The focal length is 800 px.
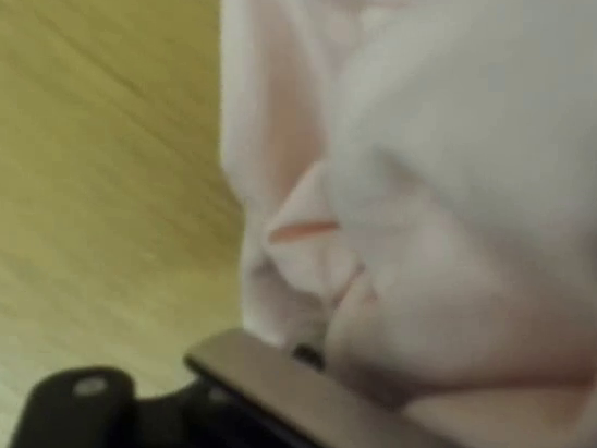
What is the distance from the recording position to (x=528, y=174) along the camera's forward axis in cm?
10.6

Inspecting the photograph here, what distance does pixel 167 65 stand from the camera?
14.2cm

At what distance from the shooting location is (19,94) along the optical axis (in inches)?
5.75

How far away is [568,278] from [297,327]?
59 millimetres

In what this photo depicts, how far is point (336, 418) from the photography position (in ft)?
0.334

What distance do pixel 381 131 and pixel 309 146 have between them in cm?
2.1

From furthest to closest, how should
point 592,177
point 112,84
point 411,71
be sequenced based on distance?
point 112,84
point 411,71
point 592,177

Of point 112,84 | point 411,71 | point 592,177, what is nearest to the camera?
point 592,177

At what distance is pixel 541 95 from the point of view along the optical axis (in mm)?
107

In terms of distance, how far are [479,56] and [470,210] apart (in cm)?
2.3

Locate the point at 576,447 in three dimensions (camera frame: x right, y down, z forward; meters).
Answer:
(0.034, 0.027, 0.096)

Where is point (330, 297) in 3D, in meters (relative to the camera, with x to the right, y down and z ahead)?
(0.006, 0.013, 0.142)

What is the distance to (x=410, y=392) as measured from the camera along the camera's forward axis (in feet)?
0.388

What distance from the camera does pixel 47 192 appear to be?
0.152m

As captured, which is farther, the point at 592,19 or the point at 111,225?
the point at 111,225

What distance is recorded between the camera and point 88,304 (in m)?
0.159

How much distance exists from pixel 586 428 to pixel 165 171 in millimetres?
87

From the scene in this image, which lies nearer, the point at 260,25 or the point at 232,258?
the point at 260,25

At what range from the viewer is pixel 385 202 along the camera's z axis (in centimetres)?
12.4

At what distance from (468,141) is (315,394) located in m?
0.041

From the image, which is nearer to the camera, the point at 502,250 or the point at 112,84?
the point at 502,250

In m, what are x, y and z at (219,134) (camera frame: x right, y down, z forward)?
(-0.014, -0.016, 0.146)

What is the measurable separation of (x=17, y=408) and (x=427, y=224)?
0.097 m
